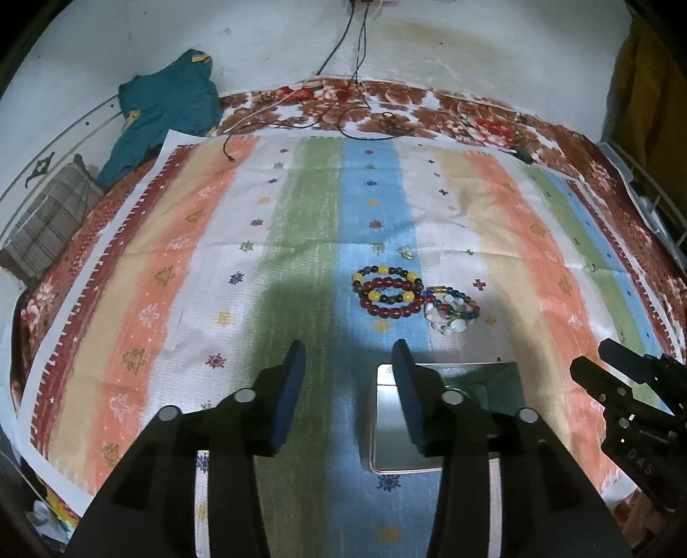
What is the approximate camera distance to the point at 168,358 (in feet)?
0.84

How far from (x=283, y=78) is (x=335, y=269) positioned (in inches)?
33.63

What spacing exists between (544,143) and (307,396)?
106.5 centimetres

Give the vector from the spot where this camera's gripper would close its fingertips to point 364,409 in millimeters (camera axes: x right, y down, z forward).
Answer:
(16, 91, 112)

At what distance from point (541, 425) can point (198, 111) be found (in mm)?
953

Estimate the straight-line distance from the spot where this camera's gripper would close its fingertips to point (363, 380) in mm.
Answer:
150

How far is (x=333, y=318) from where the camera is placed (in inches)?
12.01

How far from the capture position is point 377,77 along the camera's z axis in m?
0.73

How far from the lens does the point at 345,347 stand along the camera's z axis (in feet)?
0.93

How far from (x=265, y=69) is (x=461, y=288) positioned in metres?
0.98

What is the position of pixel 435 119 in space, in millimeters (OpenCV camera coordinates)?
(273, -510, 679)

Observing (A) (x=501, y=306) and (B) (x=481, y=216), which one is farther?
(B) (x=481, y=216)

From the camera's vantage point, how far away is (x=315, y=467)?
202 millimetres

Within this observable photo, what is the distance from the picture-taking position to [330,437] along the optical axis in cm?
22.3

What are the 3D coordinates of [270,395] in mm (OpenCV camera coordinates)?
(-25, 37, 78)

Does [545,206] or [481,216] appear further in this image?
[545,206]

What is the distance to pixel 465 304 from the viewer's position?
31.8 centimetres

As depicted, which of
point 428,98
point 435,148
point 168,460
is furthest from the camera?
point 428,98

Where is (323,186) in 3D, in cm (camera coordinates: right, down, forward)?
(-4.6, -17.9, 46.1)

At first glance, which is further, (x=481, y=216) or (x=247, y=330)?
(x=481, y=216)

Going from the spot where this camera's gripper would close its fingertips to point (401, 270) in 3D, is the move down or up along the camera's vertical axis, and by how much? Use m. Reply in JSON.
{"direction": "up", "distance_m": 0.052}

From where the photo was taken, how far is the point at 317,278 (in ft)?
1.11

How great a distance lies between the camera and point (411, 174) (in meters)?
0.50

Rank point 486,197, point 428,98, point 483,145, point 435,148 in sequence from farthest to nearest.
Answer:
point 428,98 > point 483,145 > point 435,148 > point 486,197

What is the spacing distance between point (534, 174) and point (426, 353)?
664mm

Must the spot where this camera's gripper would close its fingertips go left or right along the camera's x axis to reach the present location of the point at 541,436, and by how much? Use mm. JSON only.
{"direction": "right", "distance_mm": 57}

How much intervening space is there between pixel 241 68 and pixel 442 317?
1.05m
